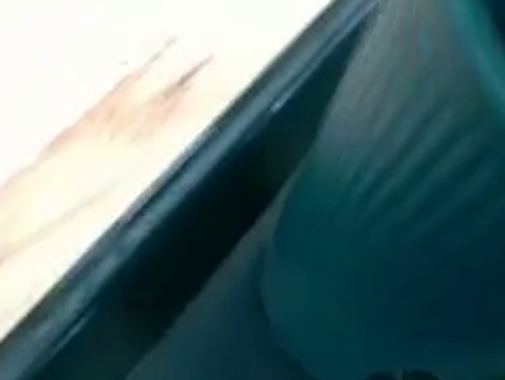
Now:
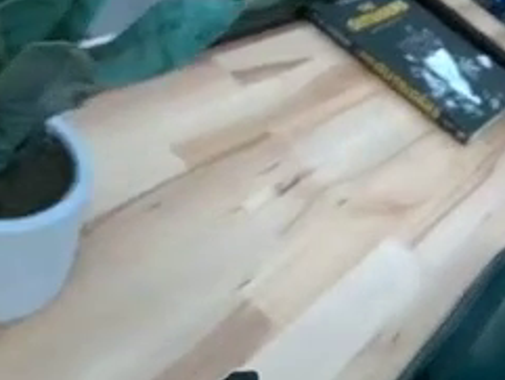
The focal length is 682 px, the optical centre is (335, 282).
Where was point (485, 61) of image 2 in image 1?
out of view
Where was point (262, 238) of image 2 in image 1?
out of view
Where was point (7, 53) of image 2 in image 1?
out of view
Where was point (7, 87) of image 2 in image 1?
out of view
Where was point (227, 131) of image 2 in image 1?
out of view
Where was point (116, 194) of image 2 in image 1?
out of view
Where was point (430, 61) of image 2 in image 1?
out of view
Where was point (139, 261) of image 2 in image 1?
out of view
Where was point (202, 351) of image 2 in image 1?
out of view
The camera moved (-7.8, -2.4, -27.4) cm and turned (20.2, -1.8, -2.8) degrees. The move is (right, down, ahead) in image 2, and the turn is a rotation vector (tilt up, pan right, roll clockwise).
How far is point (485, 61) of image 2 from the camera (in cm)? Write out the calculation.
Same point in image 1: out of view, so can't triangulate
Estimated depth ~ 76.7 cm
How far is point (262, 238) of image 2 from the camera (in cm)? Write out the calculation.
Same point in image 1: out of view, so can't triangulate
Estimated depth ~ 46.9 cm
